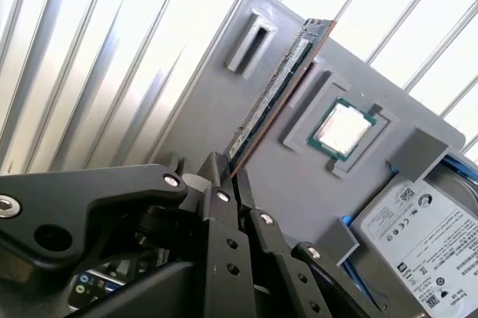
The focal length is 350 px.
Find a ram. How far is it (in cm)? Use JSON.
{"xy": [274, 88], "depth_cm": 14.4}
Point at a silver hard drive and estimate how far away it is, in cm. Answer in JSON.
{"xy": [427, 241], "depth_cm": 22.4}
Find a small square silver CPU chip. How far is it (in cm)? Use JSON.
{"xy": [342, 127], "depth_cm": 24.6}
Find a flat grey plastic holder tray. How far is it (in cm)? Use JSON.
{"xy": [296, 200], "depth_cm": 28.7}
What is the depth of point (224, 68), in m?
0.236
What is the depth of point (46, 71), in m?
0.238
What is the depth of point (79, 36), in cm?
22.8
